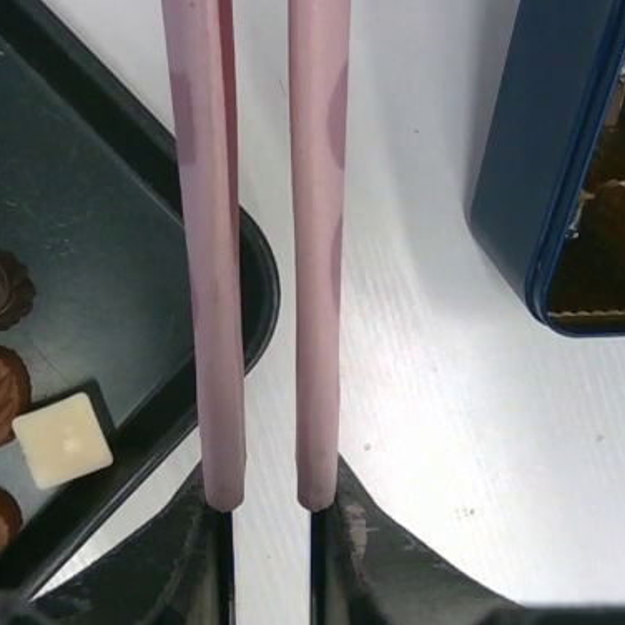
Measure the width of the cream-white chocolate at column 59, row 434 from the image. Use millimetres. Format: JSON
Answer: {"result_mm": 27}
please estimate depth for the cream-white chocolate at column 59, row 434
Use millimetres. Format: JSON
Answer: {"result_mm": 244}
